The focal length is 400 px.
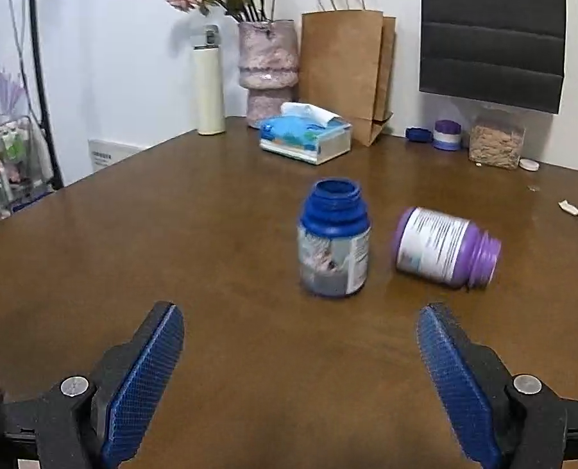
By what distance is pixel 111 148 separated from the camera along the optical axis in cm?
134.8

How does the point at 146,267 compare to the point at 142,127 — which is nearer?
the point at 146,267

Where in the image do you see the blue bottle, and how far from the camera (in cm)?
(334, 240), 32.9 cm

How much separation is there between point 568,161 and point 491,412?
0.801 m

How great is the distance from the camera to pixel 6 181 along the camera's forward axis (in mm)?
1558

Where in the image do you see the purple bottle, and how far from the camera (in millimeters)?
(445, 248), 336 millimeters

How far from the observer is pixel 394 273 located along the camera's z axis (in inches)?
15.42

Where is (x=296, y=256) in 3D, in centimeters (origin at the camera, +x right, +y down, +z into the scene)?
(0.8, 2.4, 42.7)

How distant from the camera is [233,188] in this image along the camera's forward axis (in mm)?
588

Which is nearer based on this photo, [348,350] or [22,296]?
[348,350]

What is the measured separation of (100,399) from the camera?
0.073 meters

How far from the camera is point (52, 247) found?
1.449 ft

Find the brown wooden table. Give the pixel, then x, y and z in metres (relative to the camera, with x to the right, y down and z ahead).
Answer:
(243, 407), at (-0.033, 0.123, 0.260)

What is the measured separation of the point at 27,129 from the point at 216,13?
4.233 ft

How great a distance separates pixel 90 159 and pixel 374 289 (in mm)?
1461

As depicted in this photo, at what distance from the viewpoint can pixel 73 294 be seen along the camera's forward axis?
1.200ft

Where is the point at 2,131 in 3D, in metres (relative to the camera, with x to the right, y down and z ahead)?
(-1.381, -0.456, 1.478)

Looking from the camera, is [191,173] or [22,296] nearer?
[22,296]

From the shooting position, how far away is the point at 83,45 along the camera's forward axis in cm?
118.5

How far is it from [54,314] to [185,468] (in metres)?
0.217
